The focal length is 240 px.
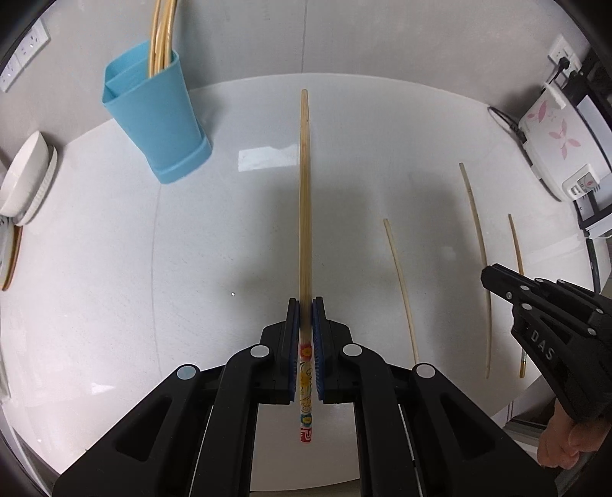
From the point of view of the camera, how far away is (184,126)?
0.548 ft

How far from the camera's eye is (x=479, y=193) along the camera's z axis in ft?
0.855

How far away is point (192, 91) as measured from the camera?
26.5 centimetres

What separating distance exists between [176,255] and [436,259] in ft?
0.879

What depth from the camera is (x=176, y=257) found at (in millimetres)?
205

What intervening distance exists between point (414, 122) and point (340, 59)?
150 millimetres

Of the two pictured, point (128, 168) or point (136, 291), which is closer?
point (136, 291)

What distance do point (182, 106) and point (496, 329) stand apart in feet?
1.343

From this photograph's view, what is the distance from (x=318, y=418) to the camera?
177 millimetres

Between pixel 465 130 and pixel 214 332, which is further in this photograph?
pixel 465 130

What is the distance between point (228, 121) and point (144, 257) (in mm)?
189

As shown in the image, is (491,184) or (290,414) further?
(491,184)

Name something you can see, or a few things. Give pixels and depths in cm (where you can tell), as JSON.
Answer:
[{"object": "wooden chopstick", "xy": [305, 199]}, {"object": "blue utensil holder", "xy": [153, 122], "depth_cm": 14.4}]

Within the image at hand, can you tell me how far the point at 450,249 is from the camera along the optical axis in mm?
232

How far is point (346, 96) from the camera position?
0.280 metres

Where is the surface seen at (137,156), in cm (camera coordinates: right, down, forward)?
(-21.5, -12.2, 23.1)

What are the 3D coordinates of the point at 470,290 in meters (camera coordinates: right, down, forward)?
(0.193, 0.046, 0.222)

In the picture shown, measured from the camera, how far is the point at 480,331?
0.689 feet
